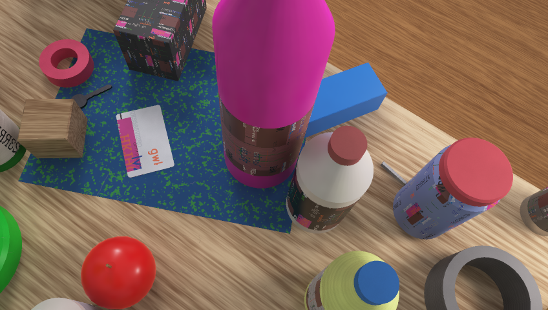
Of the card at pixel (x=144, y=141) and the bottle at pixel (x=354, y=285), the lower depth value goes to the bottle.
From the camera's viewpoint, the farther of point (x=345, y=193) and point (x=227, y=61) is point (x=345, y=193).
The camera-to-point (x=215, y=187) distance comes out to 50.2 cm.
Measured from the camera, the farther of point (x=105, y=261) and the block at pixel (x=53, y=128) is the block at pixel (x=53, y=128).
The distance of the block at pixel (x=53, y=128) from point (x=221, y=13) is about 27.1 cm.
